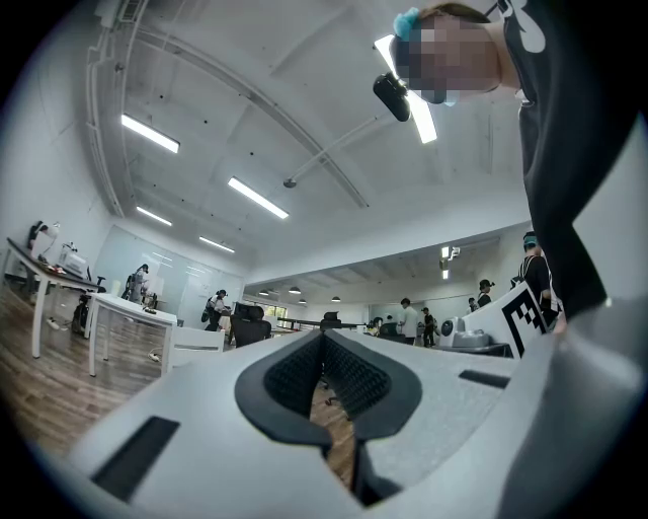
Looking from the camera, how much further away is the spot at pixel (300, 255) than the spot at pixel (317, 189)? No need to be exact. 101 centimeters.
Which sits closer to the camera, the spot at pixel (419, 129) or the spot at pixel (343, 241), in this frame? The spot at pixel (419, 129).
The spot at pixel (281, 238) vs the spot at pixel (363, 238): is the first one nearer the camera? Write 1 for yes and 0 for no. 0
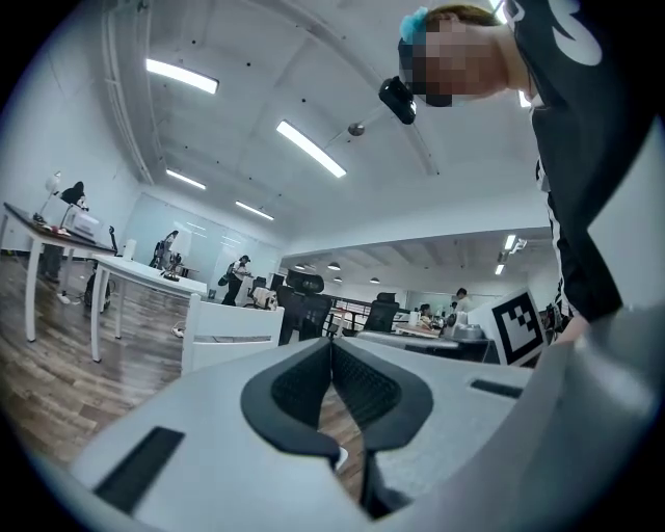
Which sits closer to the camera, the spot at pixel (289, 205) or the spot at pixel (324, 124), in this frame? The spot at pixel (324, 124).
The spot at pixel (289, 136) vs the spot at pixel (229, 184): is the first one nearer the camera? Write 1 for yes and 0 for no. 1
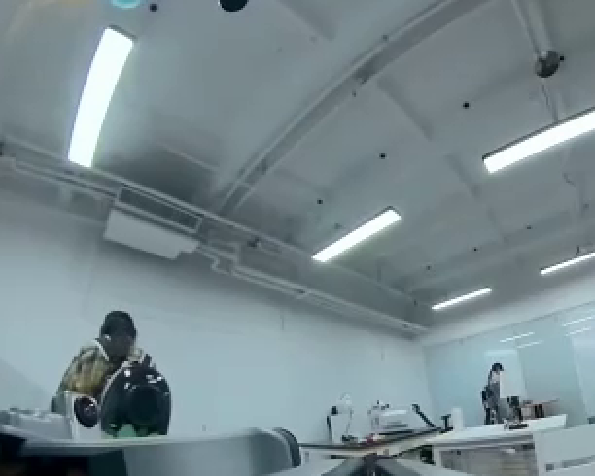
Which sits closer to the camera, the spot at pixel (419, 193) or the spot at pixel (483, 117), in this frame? The spot at pixel (483, 117).
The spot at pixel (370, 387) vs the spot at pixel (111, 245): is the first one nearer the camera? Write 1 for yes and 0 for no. 0
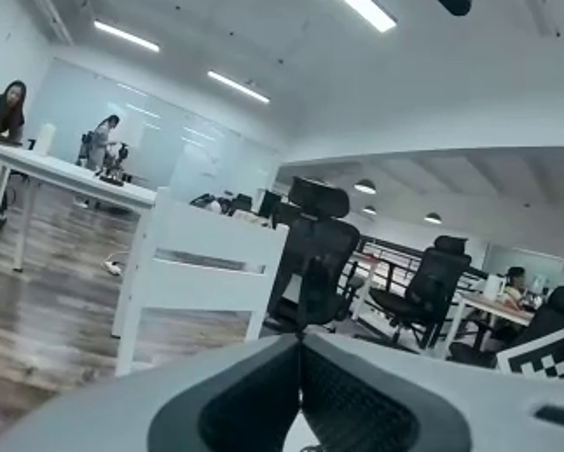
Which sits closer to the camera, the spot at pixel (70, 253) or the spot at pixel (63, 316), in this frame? The spot at pixel (63, 316).
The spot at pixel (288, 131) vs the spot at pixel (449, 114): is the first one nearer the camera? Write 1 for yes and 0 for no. 0
